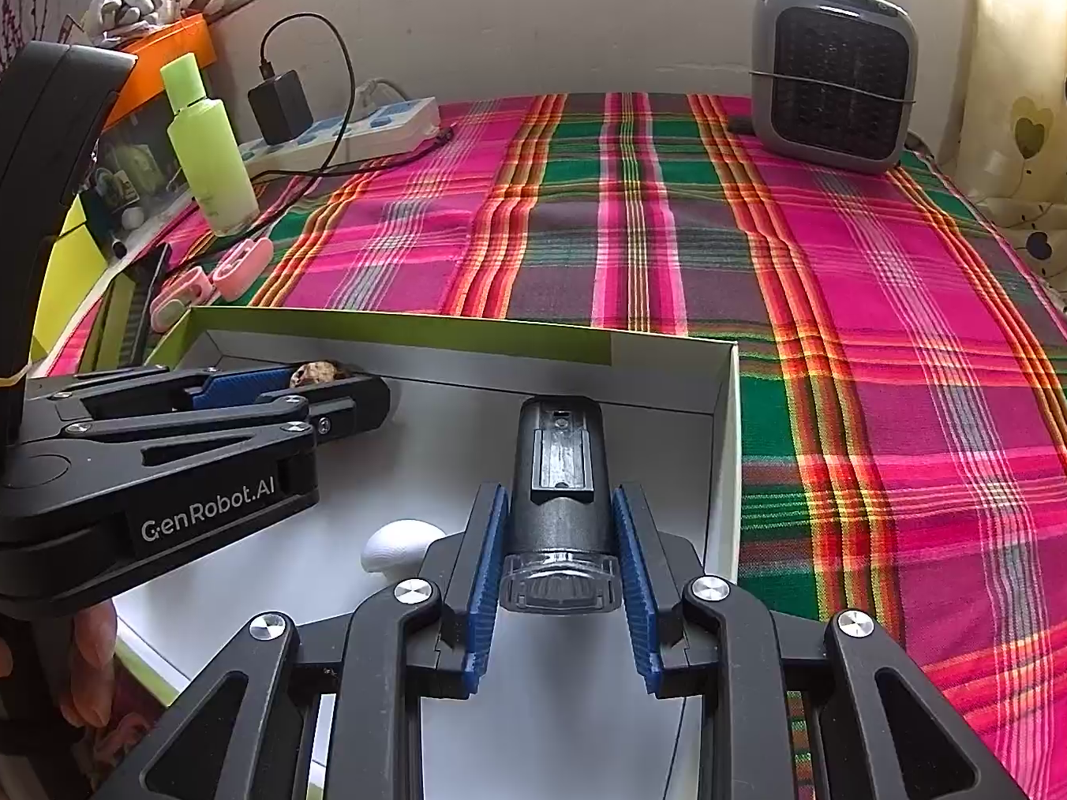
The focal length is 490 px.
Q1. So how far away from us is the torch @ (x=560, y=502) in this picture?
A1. 11cm

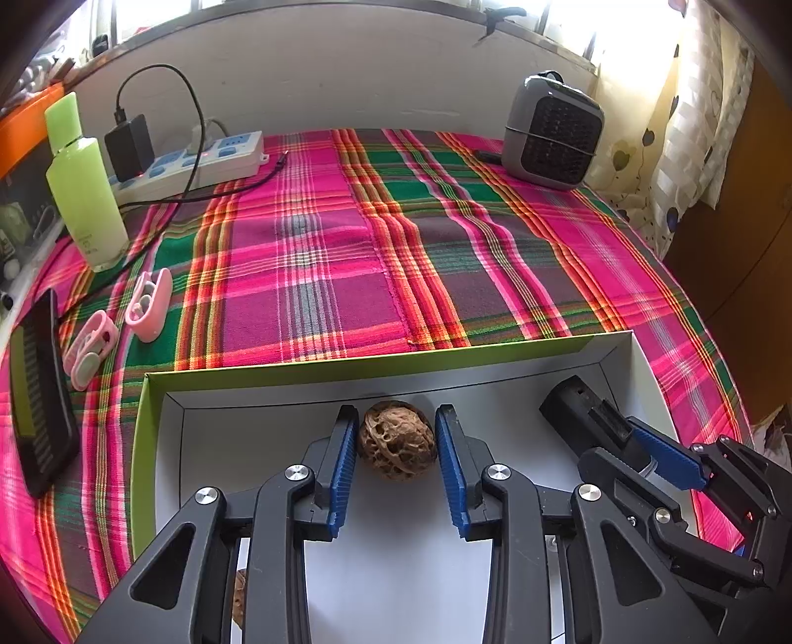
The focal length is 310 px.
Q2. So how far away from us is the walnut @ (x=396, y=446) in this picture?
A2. 10cm

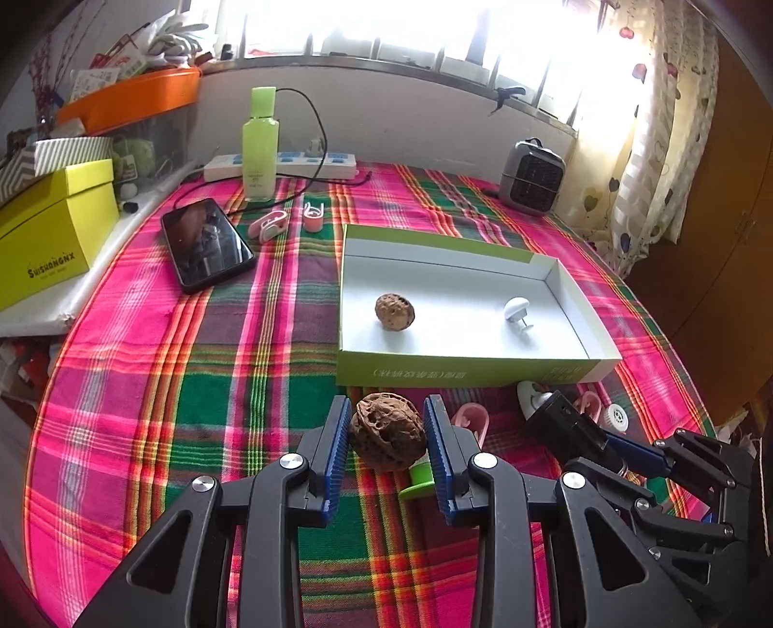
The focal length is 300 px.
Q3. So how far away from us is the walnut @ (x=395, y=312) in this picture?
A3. 21cm

